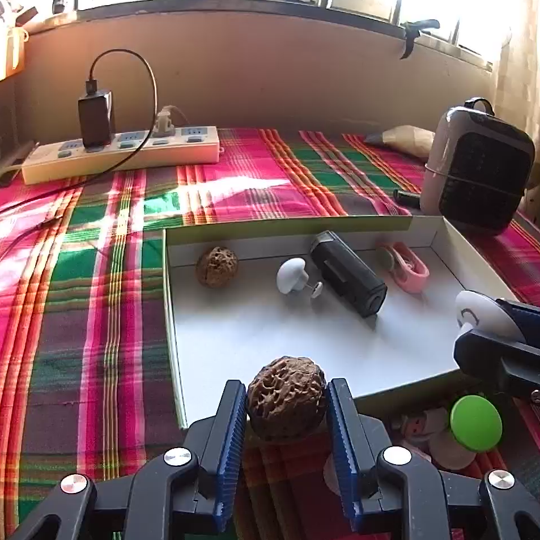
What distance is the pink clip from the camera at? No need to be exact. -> 25 centimeters
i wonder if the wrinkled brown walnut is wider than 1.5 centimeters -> Yes
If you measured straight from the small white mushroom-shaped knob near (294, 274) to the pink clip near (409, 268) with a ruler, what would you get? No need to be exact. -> 9 centimeters
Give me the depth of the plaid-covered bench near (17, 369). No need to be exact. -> 17 centimeters
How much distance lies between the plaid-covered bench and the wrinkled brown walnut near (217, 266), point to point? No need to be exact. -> 15 centimeters
